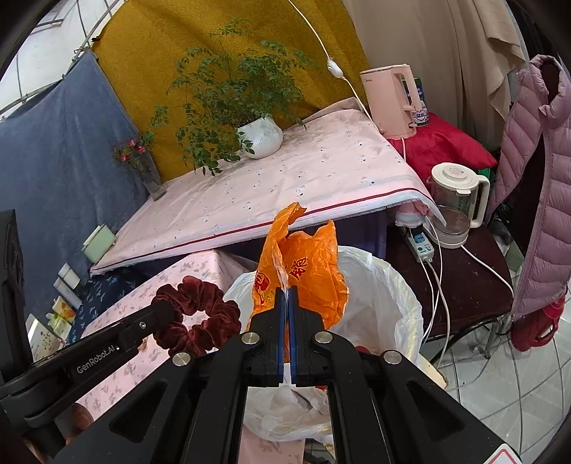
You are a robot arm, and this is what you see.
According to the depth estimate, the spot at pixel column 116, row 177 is 98 centimeters from the camera.
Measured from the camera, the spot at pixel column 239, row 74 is 58 centimeters away.
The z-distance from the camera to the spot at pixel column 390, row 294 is 23 centimeters.
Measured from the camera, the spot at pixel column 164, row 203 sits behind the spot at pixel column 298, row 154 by 29 centimeters.
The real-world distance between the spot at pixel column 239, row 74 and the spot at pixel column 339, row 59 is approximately 37 centimeters.
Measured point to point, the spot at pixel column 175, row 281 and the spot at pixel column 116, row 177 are 104 centimeters apart.
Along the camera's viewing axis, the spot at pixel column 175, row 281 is 45 centimeters out.
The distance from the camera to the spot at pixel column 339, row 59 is 59 centimeters.
